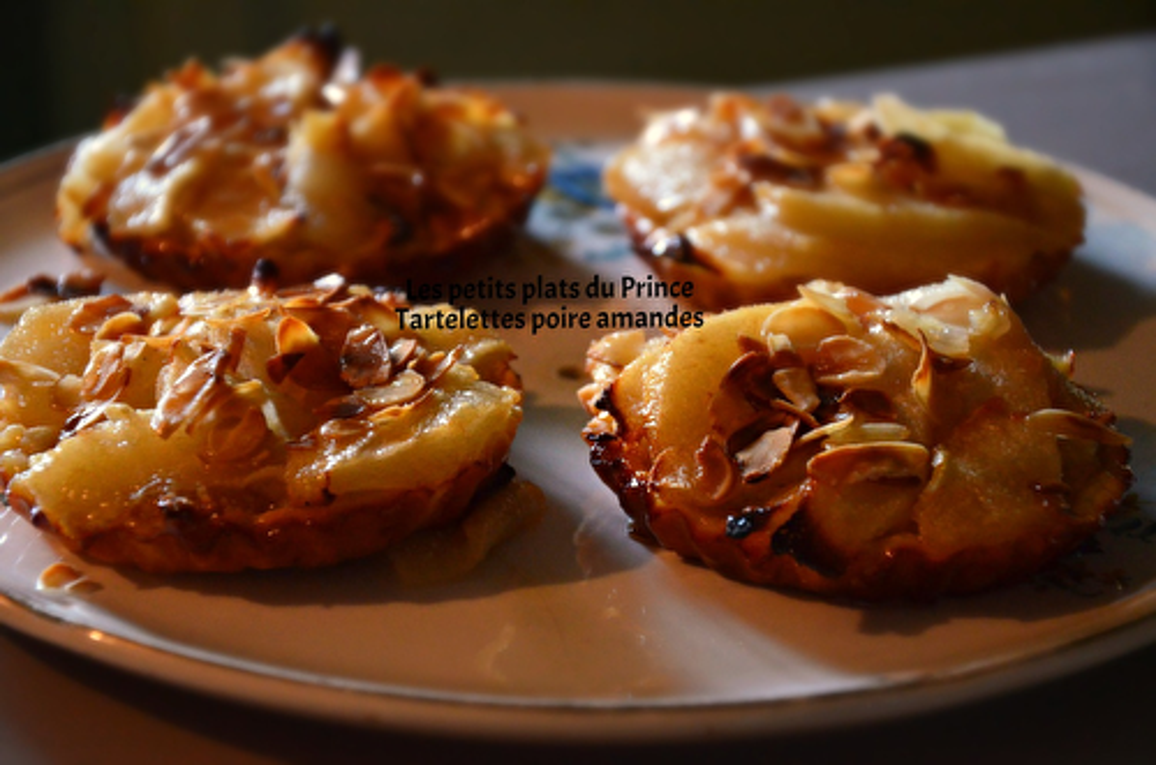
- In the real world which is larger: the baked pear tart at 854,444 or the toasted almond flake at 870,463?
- The baked pear tart
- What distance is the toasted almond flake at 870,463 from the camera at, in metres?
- 0.269 m
